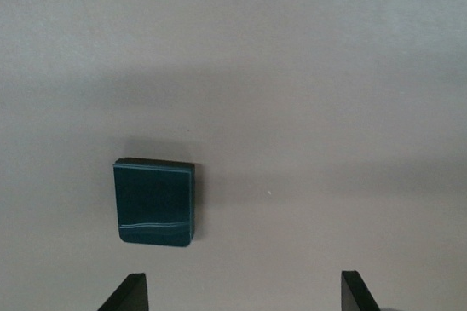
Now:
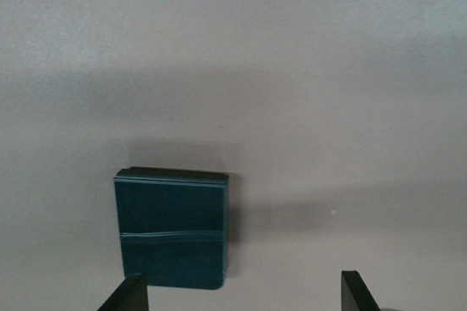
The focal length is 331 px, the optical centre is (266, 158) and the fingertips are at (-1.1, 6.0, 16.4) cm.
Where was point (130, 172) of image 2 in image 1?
[125, 161]
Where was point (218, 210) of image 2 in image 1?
[186, 190]
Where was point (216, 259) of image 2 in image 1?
[185, 224]
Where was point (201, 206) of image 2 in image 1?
[176, 186]
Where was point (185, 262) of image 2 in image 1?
[163, 226]
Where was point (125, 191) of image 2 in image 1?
[122, 175]
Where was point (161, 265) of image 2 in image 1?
[146, 228]
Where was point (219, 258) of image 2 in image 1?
[187, 224]
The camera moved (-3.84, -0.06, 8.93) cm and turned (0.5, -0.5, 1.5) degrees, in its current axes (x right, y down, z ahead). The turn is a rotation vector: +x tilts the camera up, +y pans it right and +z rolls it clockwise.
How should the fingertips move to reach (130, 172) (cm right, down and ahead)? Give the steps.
Match in image 1: (125, 161)
Lens distortion: small
Corrected for the turn = (125, 161) rotated by (-0.5, 0.5, -1.5) degrees = (129, 168)
Disparity in y = 168 − 172 = -4 px, too small to triangulate
Depth by eye ≈ 21.1 cm
Right of the camera = (x − centre x) × depth ÷ focal length = (130 − 266) × 21.1 ÷ 331 = -8.7 cm
Down from the camera = (y − centre y) × depth ÷ focal length = (172 − 158) × 21.1 ÷ 331 = 0.9 cm
From the fingertips = (right, down, depth) − fingertips = (-8.7, 0.9, 21.1) − (-1.1, 6.0, 16.4) = (-7.6, -5.1, 4.7) cm
Between the fingers? no
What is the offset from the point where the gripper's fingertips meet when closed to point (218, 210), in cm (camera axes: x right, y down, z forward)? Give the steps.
Match in image 1: (186, 190)
Lens distortion: small
Corrected for the turn = (186, 190) rotated by (-0.5, 0.5, -1.5) degrees = (190, 195)
Disparity in x = 190 − 218 = -28 px
Pixels from centre = 190 − 266 = -76 px
Depth = (focal length × move right − pixels from centre × move ahead) ÷ disparity = (331 × (-3.84) − (-76) × 8.93) ÷ (-28) = (-1271.04 − (-678.68)) ÷ (-28) = -592.36 ÷ (-28) = 21.2 cm
Right of the camera = (x − centre x) × depth ÷ focal length = (218 − 266) × 21.2 ÷ 331 = -3.1 cm
Down from the camera = (y − centre y) × depth ÷ focal length = (210 − 158) × 21.2 ÷ 331 = 3.3 cm
From the fingertips = (right, down, depth) − fingertips = (-3.1, 3.3, 21.2) − (-1.1, 6.0, 16.4) = (-2.0, -2.7, 4.8) cm
Between the fingers? no
